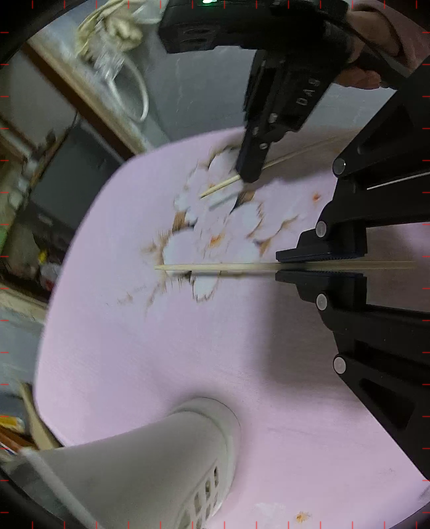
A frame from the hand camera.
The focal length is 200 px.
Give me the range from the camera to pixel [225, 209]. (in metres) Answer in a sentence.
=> I'd say 0.184 meters.
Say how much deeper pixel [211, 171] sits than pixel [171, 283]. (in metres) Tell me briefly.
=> By about 0.038 meters.
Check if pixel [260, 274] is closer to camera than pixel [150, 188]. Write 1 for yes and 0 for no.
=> 1
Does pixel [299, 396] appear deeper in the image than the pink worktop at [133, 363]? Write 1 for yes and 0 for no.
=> 0
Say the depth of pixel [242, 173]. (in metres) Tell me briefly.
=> Roughly 0.159 meters.
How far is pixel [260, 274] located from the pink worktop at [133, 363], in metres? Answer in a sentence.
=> I'd say 0.141 meters.
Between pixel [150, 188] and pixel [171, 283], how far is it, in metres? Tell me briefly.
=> Estimated: 0.151 meters.
